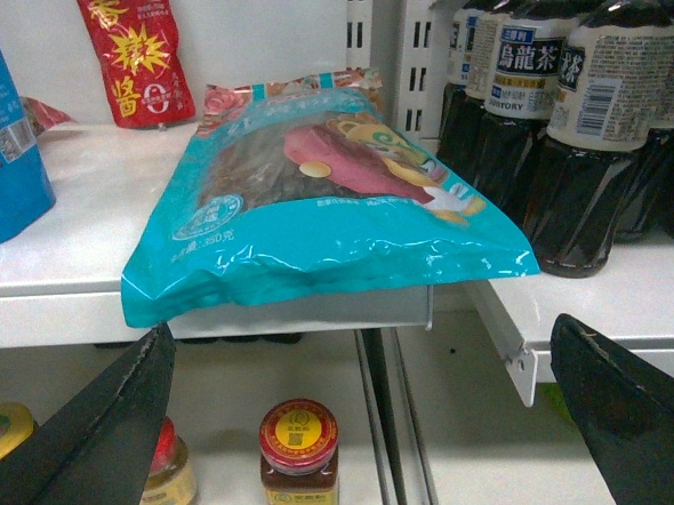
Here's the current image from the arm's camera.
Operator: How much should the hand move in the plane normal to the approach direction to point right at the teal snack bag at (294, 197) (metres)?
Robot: left by 0.021 metres, then down by 0.040 metres
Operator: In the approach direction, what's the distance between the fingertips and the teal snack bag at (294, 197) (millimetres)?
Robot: 160 millimetres
